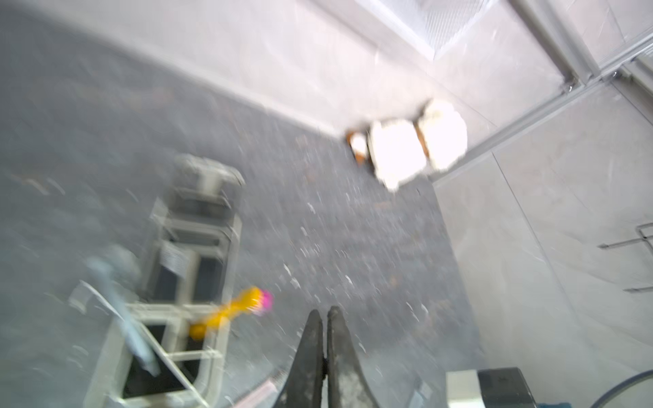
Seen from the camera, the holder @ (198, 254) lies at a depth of 312mm.
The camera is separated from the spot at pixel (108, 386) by 233mm.
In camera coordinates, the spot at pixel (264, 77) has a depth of 501mm.
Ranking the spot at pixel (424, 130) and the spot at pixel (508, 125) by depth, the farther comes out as the spot at pixel (508, 125).
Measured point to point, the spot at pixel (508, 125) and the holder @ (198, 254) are 805mm apart.
